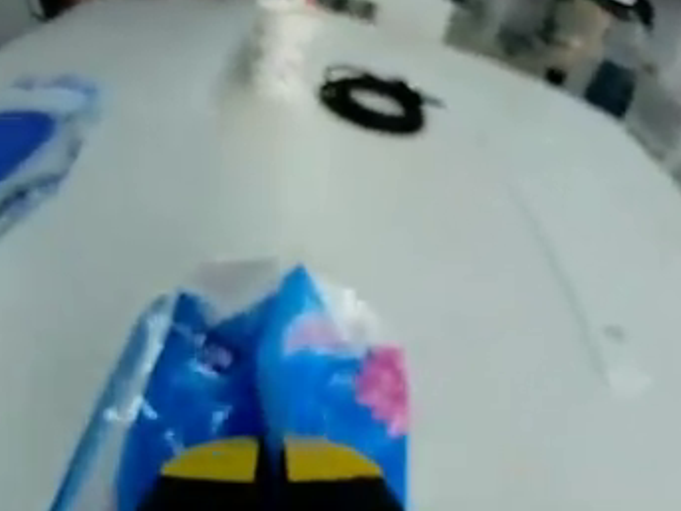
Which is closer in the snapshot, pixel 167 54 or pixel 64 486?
pixel 64 486

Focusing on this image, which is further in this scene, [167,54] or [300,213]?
[167,54]

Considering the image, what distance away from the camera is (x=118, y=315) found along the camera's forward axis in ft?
0.53

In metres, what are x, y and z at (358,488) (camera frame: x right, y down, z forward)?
(0.006, 0.052, 0.085)

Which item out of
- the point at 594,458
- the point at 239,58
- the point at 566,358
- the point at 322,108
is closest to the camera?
the point at 594,458

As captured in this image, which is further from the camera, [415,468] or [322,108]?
[322,108]

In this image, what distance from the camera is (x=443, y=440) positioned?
16.6 centimetres

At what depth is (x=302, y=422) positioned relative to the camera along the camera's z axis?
120 mm

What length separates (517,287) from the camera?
257 millimetres

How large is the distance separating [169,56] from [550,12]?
5220mm

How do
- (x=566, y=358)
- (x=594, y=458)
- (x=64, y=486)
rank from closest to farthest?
1. (x=64, y=486)
2. (x=594, y=458)
3. (x=566, y=358)

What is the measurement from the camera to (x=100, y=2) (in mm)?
533

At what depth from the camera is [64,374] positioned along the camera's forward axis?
0.440 ft

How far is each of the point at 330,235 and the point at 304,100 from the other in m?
0.19

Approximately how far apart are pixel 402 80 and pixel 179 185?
284 mm

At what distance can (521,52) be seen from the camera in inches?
168.09

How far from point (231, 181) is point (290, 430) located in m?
0.17

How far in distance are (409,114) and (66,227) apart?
1.033 ft

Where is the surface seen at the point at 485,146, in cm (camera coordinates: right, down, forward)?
(15.5, -11.1, 41.4)

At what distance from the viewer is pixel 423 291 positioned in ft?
0.75

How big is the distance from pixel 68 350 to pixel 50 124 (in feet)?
0.60

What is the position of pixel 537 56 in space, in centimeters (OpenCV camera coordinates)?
(239.8, -225.7, 417.9)

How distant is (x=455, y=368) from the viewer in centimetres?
19.6
